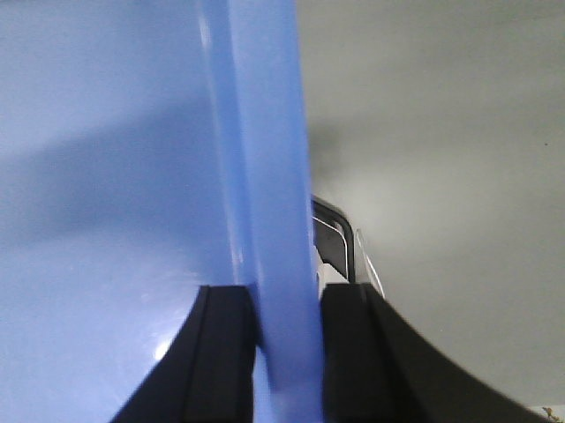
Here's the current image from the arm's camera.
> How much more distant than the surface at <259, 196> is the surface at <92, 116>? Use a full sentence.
Compared with the surface at <259, 196>, the surface at <92, 116> is farther from the lens by 4.2 cm.
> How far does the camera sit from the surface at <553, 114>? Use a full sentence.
The estimated depth of the surface at <553, 114> from the camera is 106.6 cm.
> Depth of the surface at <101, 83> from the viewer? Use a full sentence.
In camera coordinates, the surface at <101, 83> has a depth of 15.5 cm.
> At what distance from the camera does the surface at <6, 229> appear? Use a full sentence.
Looking through the camera, the surface at <6, 229> is about 16.1 cm away.
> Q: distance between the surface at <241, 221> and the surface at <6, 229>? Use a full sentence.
From the surface at <241, 221> to the surface at <6, 229> it is 8.6 cm.
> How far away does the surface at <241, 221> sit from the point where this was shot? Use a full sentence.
The range from the camera to the surface at <241, 221> is 16.3 cm.
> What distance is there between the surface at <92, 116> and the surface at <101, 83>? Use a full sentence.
As the crow flies, the surface at <92, 116> to the surface at <101, 83> is 1.4 cm.
